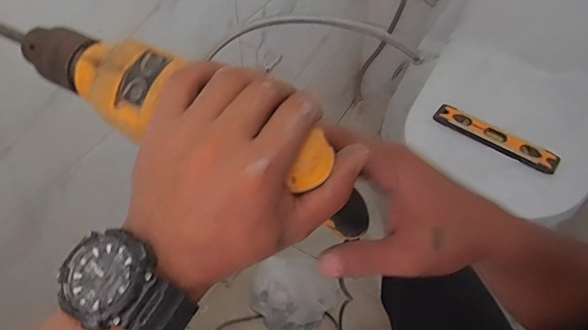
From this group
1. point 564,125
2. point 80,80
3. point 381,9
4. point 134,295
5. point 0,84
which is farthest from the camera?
point 381,9

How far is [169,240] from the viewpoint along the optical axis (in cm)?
22.1

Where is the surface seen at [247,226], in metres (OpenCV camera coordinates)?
(-0.023, 0.030, 0.214)

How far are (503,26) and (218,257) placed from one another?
39.61 inches

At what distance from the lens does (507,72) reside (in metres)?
1.00

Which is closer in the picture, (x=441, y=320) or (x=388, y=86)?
(x=441, y=320)

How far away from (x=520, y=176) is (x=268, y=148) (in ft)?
2.25

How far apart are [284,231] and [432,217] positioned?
106 mm

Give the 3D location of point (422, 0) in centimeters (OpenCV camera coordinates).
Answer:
(32.4, -41.3, 109.7)

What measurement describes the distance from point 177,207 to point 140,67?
9.6cm

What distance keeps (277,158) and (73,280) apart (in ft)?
0.39

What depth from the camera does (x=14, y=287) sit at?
0.49 meters

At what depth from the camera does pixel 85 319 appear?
0.21 m

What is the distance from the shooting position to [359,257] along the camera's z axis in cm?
28.0

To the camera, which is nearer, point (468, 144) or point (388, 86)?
point (468, 144)

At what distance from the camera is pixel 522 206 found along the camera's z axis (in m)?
0.74

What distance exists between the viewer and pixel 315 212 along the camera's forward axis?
0.782 ft

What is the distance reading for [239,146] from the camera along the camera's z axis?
208mm

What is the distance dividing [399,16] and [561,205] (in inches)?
27.97

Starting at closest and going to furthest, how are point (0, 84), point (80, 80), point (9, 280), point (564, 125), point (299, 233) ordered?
point (299, 233), point (80, 80), point (0, 84), point (9, 280), point (564, 125)

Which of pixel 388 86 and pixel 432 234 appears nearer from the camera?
pixel 432 234

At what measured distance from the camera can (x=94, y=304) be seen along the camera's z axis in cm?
20.8

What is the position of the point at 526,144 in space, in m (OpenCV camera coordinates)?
(0.411, -0.036, 0.769)
